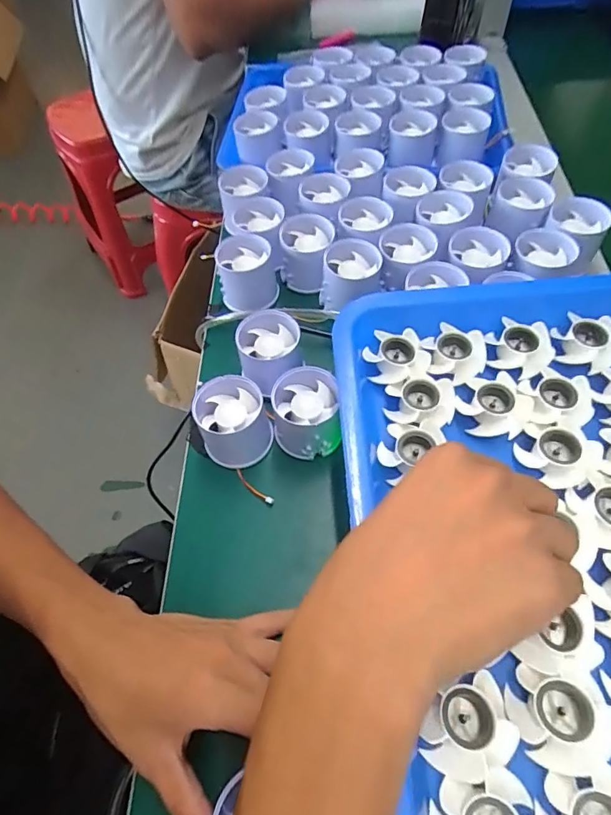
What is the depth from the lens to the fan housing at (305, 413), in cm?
36.3
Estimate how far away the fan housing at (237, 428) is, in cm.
36.5
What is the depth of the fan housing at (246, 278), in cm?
45.4
